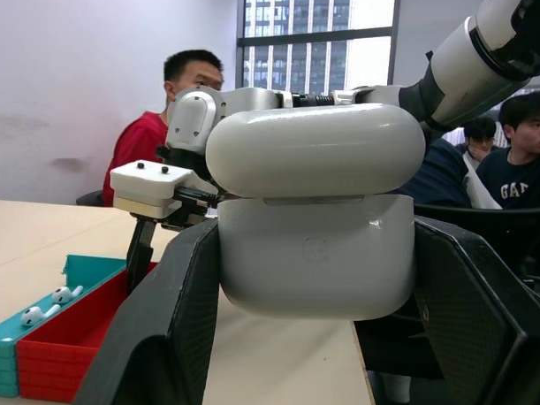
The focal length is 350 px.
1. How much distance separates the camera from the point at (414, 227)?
The point at (414, 227) sits about 9.1 cm away.
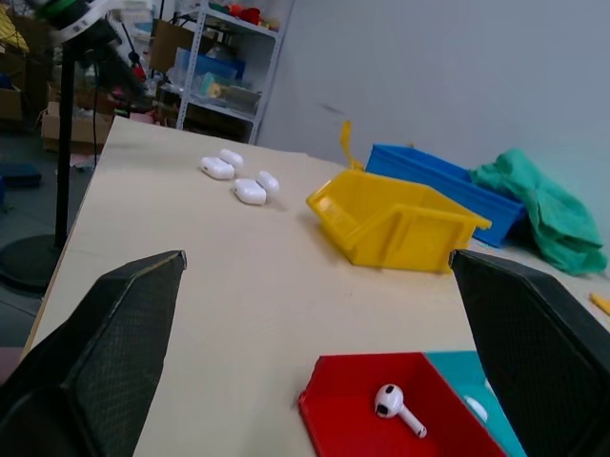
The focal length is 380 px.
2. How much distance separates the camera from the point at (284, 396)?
The point at (284, 396) sits about 22.4 cm away.
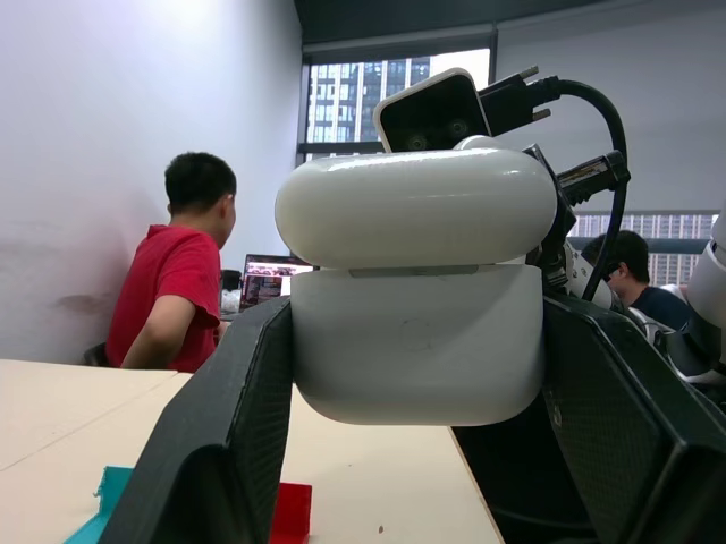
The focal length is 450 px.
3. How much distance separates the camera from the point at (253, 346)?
The point at (253, 346) sits about 7.7 cm away.
